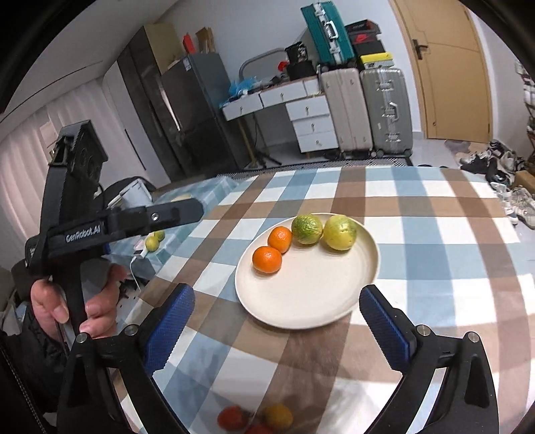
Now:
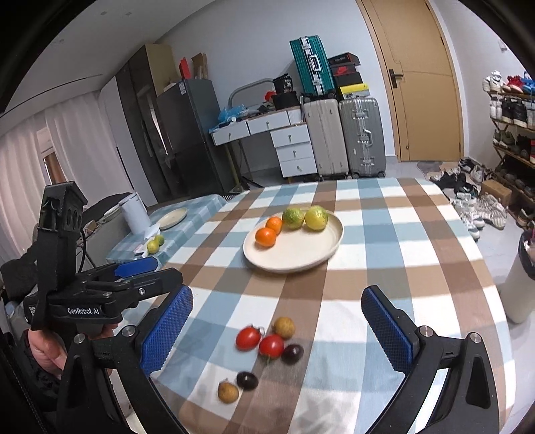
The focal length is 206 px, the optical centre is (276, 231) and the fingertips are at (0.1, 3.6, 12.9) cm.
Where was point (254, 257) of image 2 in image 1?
[250, 287]
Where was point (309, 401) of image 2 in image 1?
out of view
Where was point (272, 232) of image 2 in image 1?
[275, 253]
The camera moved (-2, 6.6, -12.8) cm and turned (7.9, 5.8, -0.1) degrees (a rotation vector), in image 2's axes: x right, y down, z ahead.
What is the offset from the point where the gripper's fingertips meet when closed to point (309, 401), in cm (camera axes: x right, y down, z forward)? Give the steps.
Same point in image 1: out of view, so can't triangulate
Estimated depth ≈ 15.5 cm
Right of the camera ≈ 3.3 cm
Down from the camera ≈ 17.6 cm
Offset = (right, down, depth) - fingertips = (3.3, 17.6, 15.5) - (0.1, 3.6, 12.9) = (3.2, 14.0, 2.6) cm
Between the fingers? no
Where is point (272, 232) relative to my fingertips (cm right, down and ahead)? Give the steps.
Same point in image 1: (275, 253)
Lens distortion: small
With the camera's turn undone = (275, 253) rotated by (-7.9, -5.8, 0.1) degrees = (254, 283)
Disparity in y = 283 - 232 = 51 px
Pixels from centre = 283 - 231 = 52 px
Depth = (focal length × move down - pixels from centre × move ahead) / disparity = (206 × 6.6 - 52 × (-12.8)) / 51 = (1359.6 - (-665.6)) / 51 = 2025.2 / 51 = 39.7 cm
Right of the camera ≈ -0.9 cm
Down from the camera ≈ 0.3 cm
Offset = (right, down, depth) - fingertips = (-0.9, 0.3, 39.7) - (0.1, 3.6, 12.9) = (-1.0, -3.3, 26.8) cm
Between the fingers? no
